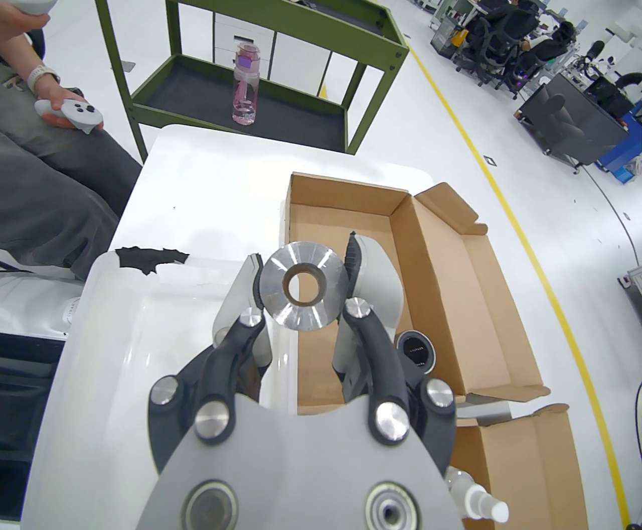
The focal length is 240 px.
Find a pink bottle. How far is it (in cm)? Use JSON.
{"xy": [248, 55], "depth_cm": 61.9}
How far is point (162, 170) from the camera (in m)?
0.405
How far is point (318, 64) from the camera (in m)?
1.616
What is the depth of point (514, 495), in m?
0.249
